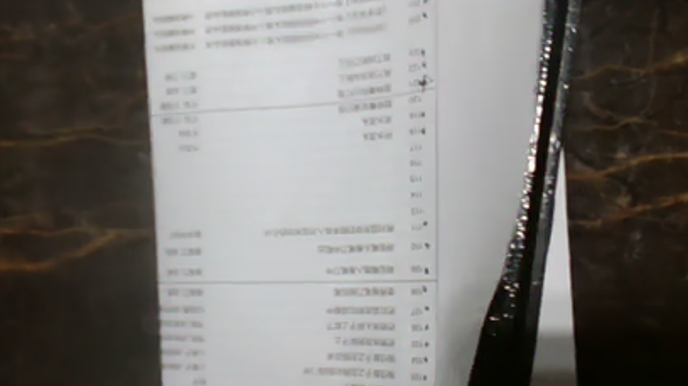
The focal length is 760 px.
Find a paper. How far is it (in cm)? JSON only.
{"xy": [341, 46], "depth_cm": 26.8}
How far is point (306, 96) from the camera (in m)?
0.270
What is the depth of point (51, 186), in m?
0.289
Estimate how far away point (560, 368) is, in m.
0.265
